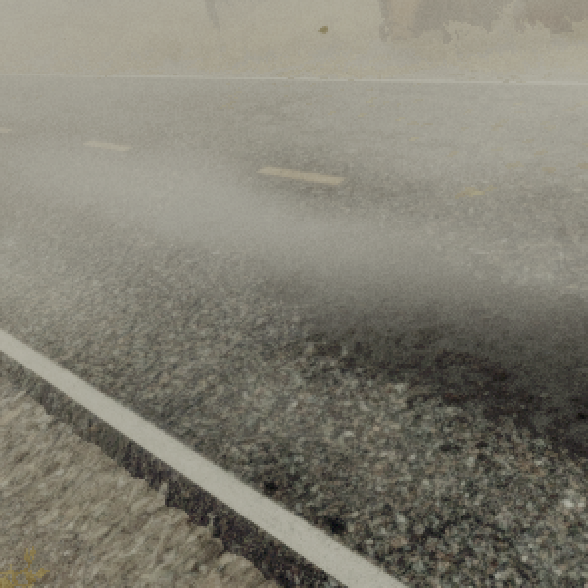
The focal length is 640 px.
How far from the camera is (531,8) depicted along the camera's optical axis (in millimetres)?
10768

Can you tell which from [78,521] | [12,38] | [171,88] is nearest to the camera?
[78,521]

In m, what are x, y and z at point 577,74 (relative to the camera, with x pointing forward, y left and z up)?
(9.10, -4.36, 3.39)

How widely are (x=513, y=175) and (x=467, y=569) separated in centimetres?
443

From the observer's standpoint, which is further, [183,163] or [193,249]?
[183,163]

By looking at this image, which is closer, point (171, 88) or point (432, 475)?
point (432, 475)

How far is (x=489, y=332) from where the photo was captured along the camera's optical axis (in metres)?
4.54

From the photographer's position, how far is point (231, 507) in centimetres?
420

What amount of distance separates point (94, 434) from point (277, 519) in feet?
6.78

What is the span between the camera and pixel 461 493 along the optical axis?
3.57m

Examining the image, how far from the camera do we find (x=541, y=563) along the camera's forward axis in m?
3.07

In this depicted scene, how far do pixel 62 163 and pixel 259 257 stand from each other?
6.31 meters

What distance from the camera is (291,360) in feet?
16.9

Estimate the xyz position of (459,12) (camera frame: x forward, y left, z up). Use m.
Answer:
(11.85, -3.24, 5.43)

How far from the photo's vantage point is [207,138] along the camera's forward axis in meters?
10.6

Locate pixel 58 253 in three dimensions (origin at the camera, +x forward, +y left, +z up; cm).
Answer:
(847, 275, 50)

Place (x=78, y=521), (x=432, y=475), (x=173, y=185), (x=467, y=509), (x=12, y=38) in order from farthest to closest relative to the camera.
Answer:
(x=12, y=38), (x=173, y=185), (x=78, y=521), (x=432, y=475), (x=467, y=509)

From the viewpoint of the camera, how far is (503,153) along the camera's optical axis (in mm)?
6942

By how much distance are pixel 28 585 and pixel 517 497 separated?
3.17 metres

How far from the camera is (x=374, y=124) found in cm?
903

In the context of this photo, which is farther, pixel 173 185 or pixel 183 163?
pixel 183 163

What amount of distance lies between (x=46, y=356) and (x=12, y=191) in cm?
550

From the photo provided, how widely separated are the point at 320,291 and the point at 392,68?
7.29 m
